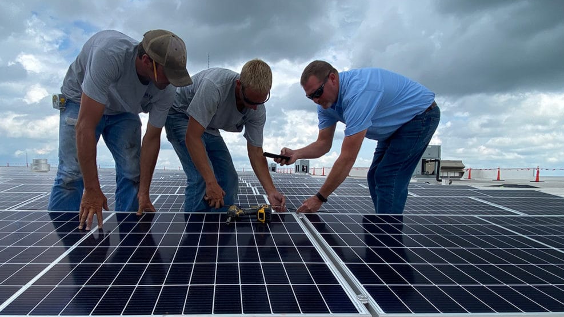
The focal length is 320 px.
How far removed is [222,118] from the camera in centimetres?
427

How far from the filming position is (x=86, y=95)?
3014 millimetres

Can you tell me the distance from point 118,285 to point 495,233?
3356 mm

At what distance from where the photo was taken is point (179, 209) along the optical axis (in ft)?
17.2

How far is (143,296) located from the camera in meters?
1.71

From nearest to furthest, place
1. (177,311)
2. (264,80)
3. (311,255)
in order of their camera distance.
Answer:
(177,311)
(311,255)
(264,80)

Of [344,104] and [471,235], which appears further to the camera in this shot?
[344,104]

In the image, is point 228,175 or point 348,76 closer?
point 348,76

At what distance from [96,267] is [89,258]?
0.17m

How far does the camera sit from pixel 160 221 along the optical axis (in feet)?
10.1

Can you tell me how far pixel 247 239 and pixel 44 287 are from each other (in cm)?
134

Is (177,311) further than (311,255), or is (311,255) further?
(311,255)

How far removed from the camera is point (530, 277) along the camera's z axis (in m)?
2.18

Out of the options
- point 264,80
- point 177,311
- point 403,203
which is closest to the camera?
point 177,311

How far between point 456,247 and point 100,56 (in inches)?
147

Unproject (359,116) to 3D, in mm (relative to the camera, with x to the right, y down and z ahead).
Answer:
(853, -462, 3553)

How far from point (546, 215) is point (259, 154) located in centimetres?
417

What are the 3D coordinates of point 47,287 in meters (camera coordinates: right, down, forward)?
(-1.33, 0.73, 1.80)

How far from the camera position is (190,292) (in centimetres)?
176

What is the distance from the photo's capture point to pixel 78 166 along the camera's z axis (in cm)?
382

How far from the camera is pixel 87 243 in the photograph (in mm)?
2455

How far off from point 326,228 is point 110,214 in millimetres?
2151

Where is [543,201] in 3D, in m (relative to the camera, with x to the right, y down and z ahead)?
(5.24, 0.87, 6.49)
